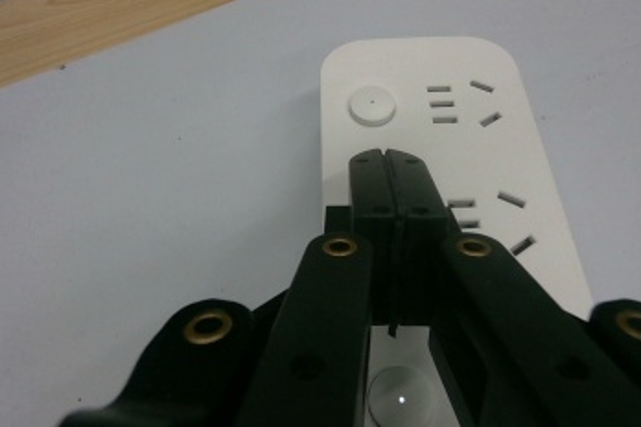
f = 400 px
Does the round button at (372, 103) fit in 3 cm of space side to side? (Y/N)
Answer:
Y
What's the z-distance of the power strip from the camera? (in centimeters) Just the number.
Answer:
13.5
Give the depth of the round button at (372, 103) relative to the camera. (in centimeters) Just the number.
Answer:
13.2
